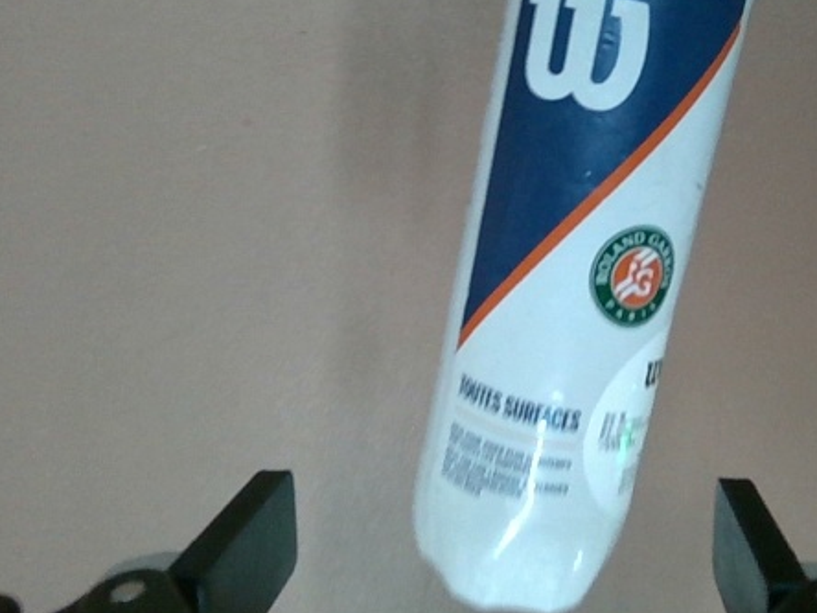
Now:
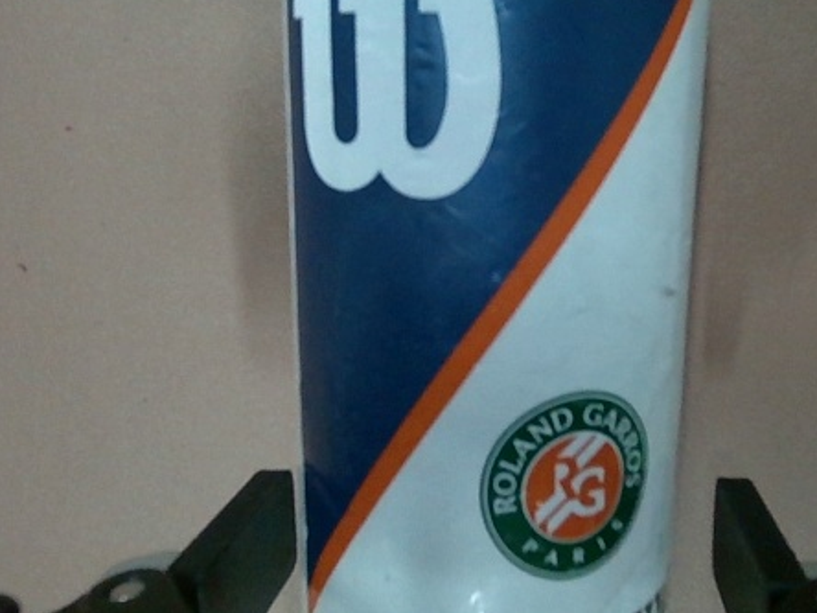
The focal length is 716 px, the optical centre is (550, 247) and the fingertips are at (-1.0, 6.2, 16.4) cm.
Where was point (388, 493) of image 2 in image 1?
[539, 265]
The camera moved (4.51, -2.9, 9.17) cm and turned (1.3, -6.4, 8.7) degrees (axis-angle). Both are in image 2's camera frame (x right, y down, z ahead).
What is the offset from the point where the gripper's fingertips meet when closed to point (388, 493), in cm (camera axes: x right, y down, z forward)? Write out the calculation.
Same point in image 1: (539, 265)
Lens distortion: small
Without the rotation = (539, 265) rotated by (-1.3, 6.4, -8.7) degrees = (623, 277)
Disparity in x = 623 - 388 = 235 px
Pixels from centre = 623 - 550 = 73 px
Depth = (focal length * move right - pixels from centre * move ahead) / disparity = (716 * 4.51 - 73 * 9.17) / 235 = (3229.16 - 669.41) / 235 = 2559.75 / 235 = 10.9 cm
Right of the camera = (x - centre x) * depth / focal length = (388 - 550) * 10.9 / 716 = -2.5 cm
Down from the camera = (y - centre y) * depth / focal length = (493 - 247) * 10.9 / 716 = 3.7 cm
Offset = (right, down, depth) - fingertips = (-2.5, 3.7, 10.9) - (-1.0, 6.2, 16.4) = (-1.5, -2.5, -5.5) cm
Between the fingers? no
